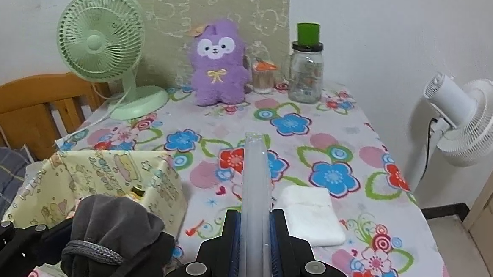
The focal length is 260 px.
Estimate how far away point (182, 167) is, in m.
0.433
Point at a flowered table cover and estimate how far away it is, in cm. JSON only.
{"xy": [324, 143], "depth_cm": 47.2}
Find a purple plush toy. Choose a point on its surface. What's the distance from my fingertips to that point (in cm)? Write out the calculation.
Where the fingertips would meet: pixel (255, 224), depth ~ 12.9 cm
Purple plush toy: pixel (221, 75), depth ~ 58.6 cm
Forward = object depth - fingertip depth = 58.6 - 12.9 = 45.7 cm
Right of the fingertips ~ -7.6 cm
Down from the fingertips ~ -21.5 cm
Distance = sqrt(forward**2 + right**2 + down**2) = sqrt(45.7**2 + (-7.6)**2 + (-21.5)**2) = 51.1 cm
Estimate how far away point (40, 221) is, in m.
0.256
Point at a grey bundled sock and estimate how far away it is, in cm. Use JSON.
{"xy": [110, 228], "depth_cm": 10.8}
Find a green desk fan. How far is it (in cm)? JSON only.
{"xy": [101, 27], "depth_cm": 42.1}
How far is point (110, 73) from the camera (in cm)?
50.0
